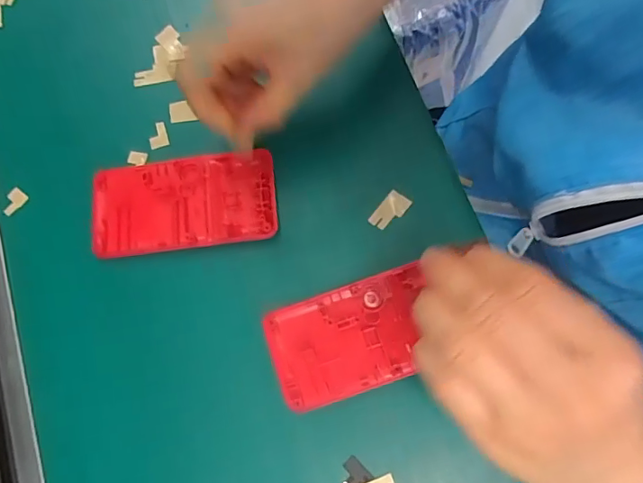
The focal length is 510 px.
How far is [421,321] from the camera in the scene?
19.9 cm

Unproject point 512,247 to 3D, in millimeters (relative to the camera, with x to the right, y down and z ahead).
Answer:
(117, 4, 311)

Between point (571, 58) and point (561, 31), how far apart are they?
15mm

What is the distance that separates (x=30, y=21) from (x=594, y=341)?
442 millimetres

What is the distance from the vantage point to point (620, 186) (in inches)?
8.80

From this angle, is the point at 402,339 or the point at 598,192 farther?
the point at 402,339

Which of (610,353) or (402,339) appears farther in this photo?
(402,339)

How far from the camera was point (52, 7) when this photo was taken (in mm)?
396

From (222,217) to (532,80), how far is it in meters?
0.208

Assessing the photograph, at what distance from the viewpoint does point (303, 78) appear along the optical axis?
287 millimetres

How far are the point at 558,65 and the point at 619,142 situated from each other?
0.064 meters

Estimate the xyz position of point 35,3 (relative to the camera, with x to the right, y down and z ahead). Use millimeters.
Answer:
(-224, -187, 397)

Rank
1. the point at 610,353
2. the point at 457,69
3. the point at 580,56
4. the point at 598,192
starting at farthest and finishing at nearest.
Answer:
the point at 457,69
the point at 580,56
the point at 598,192
the point at 610,353

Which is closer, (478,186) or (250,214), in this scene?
(250,214)

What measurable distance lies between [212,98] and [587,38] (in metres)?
0.196

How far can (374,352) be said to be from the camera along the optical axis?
304mm

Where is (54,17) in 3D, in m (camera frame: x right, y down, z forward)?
(-0.208, -0.175, 0.396)

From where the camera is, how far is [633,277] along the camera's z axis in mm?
240

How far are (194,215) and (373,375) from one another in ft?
0.504

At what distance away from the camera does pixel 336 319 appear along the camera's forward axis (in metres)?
0.308

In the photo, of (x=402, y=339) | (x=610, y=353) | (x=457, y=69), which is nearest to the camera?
(x=610, y=353)

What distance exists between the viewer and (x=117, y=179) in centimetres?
34.3

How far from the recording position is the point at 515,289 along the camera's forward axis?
0.608 feet
